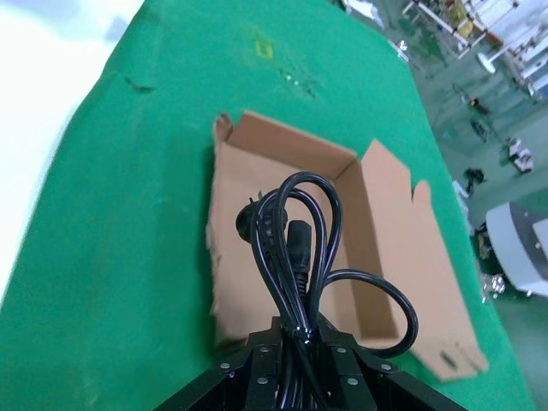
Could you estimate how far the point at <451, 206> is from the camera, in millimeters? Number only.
643
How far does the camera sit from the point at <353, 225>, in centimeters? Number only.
44.4
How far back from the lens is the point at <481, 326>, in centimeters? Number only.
51.7
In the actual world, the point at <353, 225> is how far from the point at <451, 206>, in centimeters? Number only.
31.0
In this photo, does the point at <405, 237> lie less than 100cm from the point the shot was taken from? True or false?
true
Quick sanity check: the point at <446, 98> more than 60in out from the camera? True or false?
true
